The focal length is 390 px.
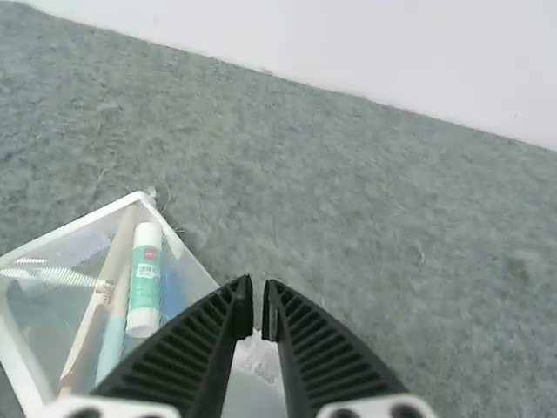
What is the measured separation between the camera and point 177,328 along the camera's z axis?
101mm

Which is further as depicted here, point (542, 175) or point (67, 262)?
point (542, 175)

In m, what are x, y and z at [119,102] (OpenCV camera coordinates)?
(-0.183, -0.117, 0.431)

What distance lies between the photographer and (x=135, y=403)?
0.07 m

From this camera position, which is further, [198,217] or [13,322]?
[198,217]

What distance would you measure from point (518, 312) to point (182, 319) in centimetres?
36.0

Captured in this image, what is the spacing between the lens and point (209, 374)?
0.291ft

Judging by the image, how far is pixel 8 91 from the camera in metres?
0.41

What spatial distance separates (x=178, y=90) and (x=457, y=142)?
0.35 metres

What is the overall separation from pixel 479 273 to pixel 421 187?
109mm

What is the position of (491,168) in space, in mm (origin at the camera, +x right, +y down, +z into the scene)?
(251, -51, 483)

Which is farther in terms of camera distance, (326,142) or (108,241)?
(326,142)

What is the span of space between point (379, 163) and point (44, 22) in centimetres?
44.8

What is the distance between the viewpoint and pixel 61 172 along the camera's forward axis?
14.22 inches

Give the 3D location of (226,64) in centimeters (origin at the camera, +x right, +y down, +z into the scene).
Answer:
(-7.6, -18.4, 49.8)

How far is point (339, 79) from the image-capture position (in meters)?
0.52

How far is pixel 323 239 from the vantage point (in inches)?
14.67

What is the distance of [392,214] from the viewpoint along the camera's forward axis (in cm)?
40.6

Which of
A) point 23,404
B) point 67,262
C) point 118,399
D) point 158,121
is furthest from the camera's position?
point 158,121

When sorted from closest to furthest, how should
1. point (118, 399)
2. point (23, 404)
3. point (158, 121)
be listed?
point (118, 399), point (23, 404), point (158, 121)

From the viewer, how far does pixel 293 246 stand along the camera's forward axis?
1.182 ft

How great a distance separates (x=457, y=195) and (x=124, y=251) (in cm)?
35.0

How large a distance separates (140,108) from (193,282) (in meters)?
0.22
